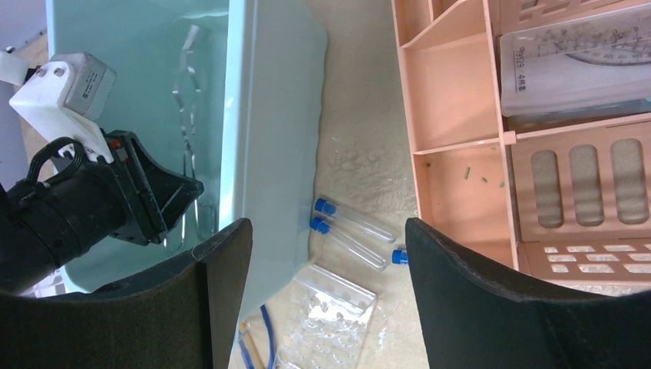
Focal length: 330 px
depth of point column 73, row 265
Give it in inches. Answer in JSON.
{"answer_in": 12.2}
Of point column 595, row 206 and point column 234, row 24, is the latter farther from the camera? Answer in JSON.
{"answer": false}
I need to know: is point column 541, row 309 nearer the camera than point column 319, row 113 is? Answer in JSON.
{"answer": true}
